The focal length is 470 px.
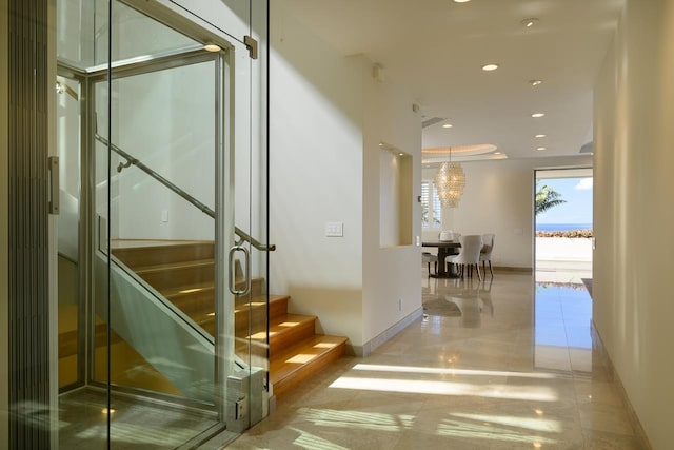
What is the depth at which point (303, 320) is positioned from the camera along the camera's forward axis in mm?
4410

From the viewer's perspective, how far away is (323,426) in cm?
294

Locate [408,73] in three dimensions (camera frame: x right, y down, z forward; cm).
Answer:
(74, -157, 491)

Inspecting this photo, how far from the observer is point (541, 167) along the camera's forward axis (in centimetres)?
1182

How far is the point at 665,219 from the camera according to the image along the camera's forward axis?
2225mm

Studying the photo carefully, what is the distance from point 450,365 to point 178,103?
314 cm

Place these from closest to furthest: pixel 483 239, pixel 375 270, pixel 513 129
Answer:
pixel 375 270
pixel 513 129
pixel 483 239

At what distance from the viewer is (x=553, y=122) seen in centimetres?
751

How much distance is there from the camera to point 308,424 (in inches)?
117

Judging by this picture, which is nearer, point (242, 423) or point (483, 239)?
point (242, 423)

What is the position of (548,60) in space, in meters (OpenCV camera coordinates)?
(2.02, -1.57, 4.53)

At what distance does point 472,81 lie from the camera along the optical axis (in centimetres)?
521

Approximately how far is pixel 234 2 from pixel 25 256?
187 centimetres

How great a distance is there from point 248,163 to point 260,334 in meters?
1.07

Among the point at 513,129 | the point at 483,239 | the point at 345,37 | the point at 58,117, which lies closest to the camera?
the point at 58,117

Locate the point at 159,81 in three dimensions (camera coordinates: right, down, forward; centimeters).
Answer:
(-90, -73, 241)

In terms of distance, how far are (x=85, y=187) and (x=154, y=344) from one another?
0.92m

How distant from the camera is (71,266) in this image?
1.97 metres

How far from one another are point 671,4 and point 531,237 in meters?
10.3

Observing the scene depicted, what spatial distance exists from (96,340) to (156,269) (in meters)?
0.47

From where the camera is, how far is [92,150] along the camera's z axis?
1978 mm

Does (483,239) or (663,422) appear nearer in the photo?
(663,422)

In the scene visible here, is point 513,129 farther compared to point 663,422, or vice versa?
point 513,129
